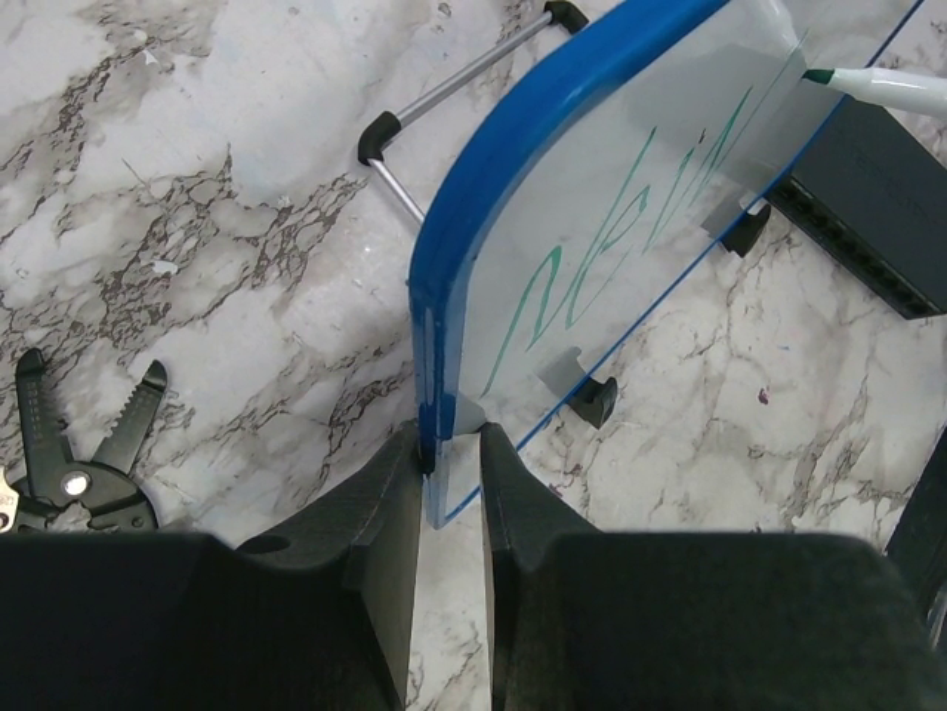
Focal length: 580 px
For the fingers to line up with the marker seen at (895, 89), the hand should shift 4.4 inches to the right.
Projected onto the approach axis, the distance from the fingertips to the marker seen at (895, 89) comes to 2.6 inches.
